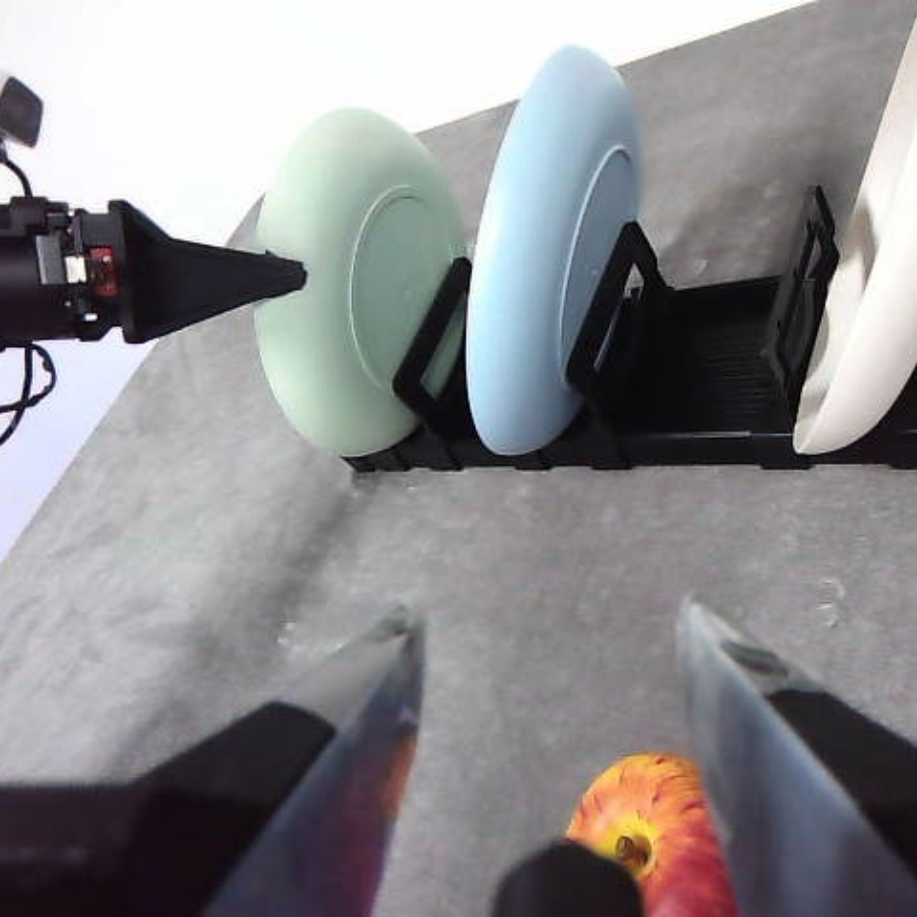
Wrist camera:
Given the blue plate at (x=564, y=186) and the apple at (x=644, y=816), the object closer to the gripper's fingertips is the apple.
The green plate at (x=360, y=205) is, relative to the gripper in this image, on the left.
Vertical direction of the apple at (x=644, y=816) from the green plate at (x=360, y=205) in the frame: down
Judged by distance to the camera, the apple at (x=644, y=816) versus the green plate at (x=360, y=205) is closer.
